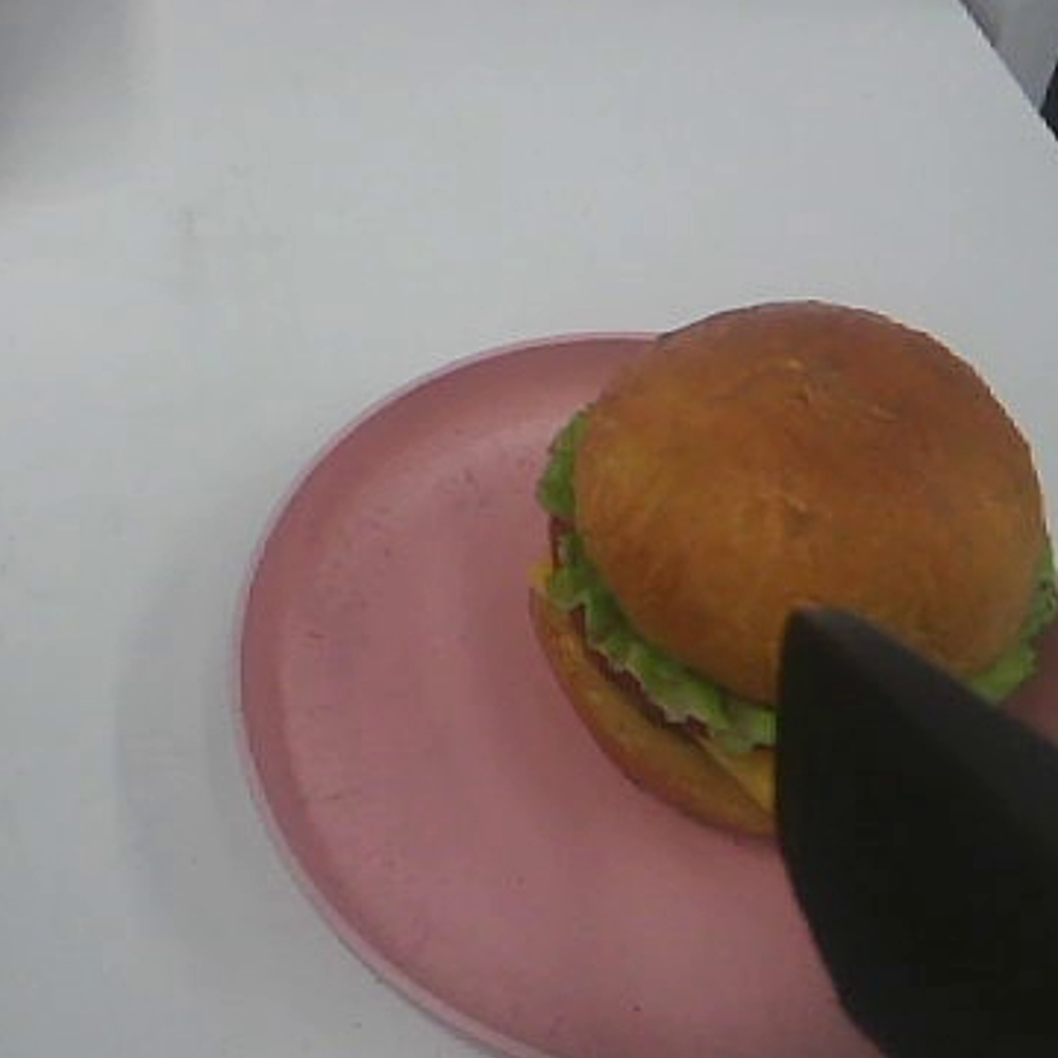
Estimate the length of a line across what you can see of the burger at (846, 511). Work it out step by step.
Actual span ≈ 12.2 cm
Endpoints: (558, 678), (1008, 418)
Span in pixels = √((1008 − 558)² + (678 − 418)²) = 520 px
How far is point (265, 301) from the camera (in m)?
0.503
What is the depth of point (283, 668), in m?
0.395
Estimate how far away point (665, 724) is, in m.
0.345
